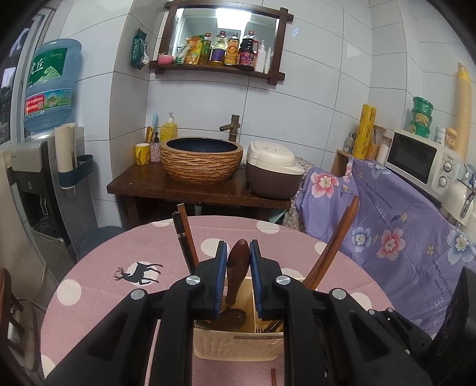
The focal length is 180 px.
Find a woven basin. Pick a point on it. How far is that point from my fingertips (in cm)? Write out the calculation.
Where the fingertips would meet: pixel (238, 246), depth ≈ 13.1 cm
Woven basin: pixel (190, 160), depth ≈ 65.9 cm
Ahead = object depth - fingertip depth = 65.9 - 13.1 = 52.8 cm
Right of the fingertips ≈ -17.8 cm
Down from the fingertips ≈ -18.1 cm
Total distance = √(ahead² + right² + down²) = √(52.8² + (-17.8)² + (-18.1)²) = 58.6 cm
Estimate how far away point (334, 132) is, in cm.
107.8
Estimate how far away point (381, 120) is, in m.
0.855
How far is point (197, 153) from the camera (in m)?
0.657
